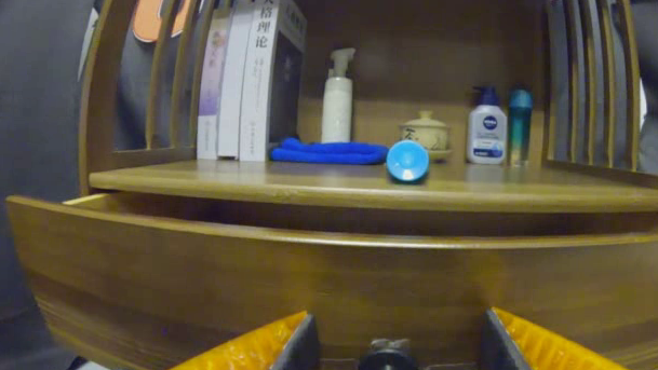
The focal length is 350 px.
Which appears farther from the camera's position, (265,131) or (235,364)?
(265,131)

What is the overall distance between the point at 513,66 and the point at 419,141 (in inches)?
9.85

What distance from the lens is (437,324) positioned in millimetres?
138

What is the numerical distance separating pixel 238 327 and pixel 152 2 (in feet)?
3.871

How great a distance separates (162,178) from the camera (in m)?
0.271

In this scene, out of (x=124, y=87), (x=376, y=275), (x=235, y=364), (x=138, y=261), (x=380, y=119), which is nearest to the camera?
(x=235, y=364)

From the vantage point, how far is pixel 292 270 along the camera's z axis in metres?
0.145

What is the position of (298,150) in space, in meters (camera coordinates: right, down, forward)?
(-0.040, -0.051, 0.451)

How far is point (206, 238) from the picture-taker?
0.490 ft

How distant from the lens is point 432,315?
0.137 metres

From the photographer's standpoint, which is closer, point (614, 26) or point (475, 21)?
point (614, 26)

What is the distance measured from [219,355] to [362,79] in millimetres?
543

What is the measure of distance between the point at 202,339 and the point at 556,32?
0.650 m

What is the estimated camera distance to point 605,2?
27.6 centimetres

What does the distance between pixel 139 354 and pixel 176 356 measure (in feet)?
0.119

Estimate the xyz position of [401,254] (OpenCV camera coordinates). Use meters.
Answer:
(0.028, 0.032, 0.135)

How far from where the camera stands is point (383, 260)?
0.450ft

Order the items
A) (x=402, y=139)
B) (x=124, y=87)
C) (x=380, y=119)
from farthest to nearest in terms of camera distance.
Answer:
(x=124, y=87), (x=380, y=119), (x=402, y=139)

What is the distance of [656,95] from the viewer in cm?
58.0

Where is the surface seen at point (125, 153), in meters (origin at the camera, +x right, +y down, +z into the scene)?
(-0.218, -0.036, 0.320)

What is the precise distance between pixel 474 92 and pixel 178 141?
46.9cm

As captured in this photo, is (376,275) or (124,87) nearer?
(376,275)

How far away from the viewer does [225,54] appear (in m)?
0.433
